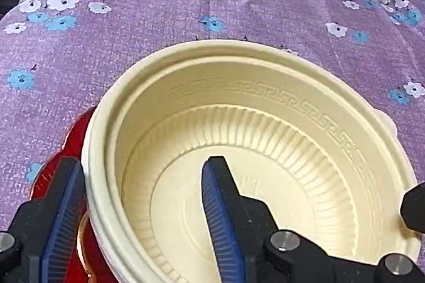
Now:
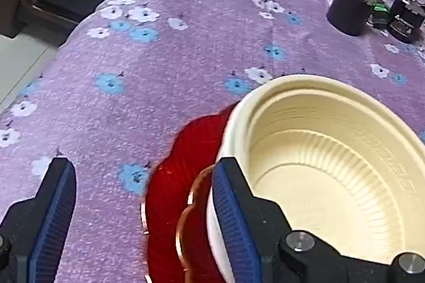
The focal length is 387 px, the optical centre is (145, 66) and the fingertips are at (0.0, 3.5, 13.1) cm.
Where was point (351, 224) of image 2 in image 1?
[293, 207]
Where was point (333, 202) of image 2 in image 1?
[269, 183]
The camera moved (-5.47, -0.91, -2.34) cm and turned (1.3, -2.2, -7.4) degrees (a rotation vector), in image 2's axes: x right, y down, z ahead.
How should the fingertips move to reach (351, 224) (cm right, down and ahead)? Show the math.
Same point in image 1: (293, 207)
Lens distortion: too large to triangulate
Depth by eye: about 19.8 cm
Right of the camera: about 12.7 cm
Down from the camera: about 9.7 cm
Offset = (right, down, depth) - fingertips = (12.7, 9.7, 19.8) - (0.0, 3.5, 13.1) = (12.7, 6.2, 6.7) cm
Between the fingers? no
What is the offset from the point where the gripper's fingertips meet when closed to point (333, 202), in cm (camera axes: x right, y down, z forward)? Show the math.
Same point in image 1: (269, 183)
Lens distortion: too large to triangulate
Depth by eye: about 20.8 cm
Right of the camera: about 11.6 cm
Down from the camera: about 8.4 cm
Offset = (right, down, depth) - fingertips = (11.6, 8.4, 20.8) - (0.0, 3.5, 13.1) = (11.6, 4.9, 7.7) cm
Between the fingers? no
